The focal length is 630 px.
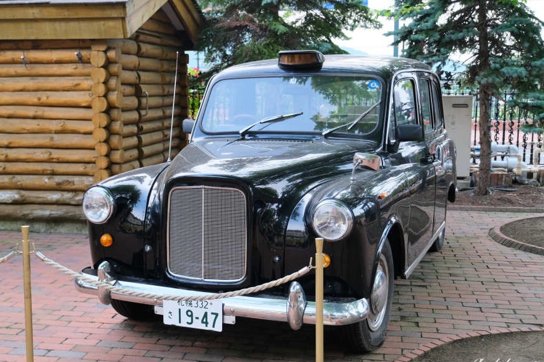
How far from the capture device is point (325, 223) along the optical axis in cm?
383

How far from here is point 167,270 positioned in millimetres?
4241

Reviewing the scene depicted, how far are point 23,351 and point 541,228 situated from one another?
6720 millimetres

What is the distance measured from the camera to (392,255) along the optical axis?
4630mm

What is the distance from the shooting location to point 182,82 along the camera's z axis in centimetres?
1112

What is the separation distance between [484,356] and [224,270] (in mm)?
1899

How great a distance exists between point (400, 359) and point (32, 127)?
20.3 ft

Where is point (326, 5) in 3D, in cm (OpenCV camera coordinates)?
(103, -333, 1205)

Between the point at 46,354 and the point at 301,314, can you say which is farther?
the point at 46,354

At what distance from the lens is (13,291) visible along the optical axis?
5880 mm

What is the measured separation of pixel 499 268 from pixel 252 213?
153 inches

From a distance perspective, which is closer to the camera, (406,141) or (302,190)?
(302,190)

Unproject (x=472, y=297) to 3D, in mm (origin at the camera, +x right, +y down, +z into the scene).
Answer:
(1832, 1070, 5797)

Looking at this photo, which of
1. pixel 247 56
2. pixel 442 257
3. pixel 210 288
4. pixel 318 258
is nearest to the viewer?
pixel 318 258

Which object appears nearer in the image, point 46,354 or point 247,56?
point 46,354

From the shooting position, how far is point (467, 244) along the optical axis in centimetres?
790

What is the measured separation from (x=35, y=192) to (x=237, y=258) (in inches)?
213

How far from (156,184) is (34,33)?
461cm

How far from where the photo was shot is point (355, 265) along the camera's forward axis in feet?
12.8

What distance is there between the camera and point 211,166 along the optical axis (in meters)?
4.28

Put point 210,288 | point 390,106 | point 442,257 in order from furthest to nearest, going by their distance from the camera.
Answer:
point 442,257 → point 390,106 → point 210,288

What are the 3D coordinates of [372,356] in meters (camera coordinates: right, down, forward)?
(0.70, 1.23, 4.42)

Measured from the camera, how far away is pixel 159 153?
33.2 ft
